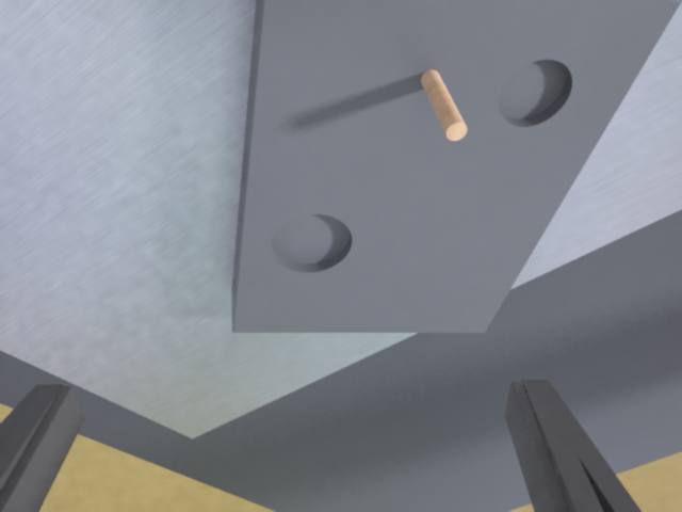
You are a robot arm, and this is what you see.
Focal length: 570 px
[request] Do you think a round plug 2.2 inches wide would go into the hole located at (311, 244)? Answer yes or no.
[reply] No
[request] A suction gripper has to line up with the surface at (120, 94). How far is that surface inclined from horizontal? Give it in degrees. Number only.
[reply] 0
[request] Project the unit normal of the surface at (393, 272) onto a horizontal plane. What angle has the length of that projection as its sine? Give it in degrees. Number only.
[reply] 0
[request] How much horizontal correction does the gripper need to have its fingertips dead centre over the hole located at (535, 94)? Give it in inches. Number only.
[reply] 3.0
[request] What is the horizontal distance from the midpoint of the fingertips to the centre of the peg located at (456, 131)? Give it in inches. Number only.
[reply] 1.8
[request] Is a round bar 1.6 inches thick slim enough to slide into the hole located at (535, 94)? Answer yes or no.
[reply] No
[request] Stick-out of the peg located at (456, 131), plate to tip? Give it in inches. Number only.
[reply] 1.0
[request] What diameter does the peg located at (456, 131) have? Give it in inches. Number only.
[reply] 0.2
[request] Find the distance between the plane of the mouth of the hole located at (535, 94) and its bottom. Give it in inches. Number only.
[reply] 0.2
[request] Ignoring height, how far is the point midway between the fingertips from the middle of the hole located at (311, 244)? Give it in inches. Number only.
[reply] 1.9
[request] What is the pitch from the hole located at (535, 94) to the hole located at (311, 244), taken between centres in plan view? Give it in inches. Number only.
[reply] 3.3
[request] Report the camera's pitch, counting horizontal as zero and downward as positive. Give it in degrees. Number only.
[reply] 43
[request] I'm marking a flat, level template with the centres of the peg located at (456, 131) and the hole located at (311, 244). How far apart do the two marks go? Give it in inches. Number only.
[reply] 2.7
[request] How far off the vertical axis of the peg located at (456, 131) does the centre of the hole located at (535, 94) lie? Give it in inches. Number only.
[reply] 1.3
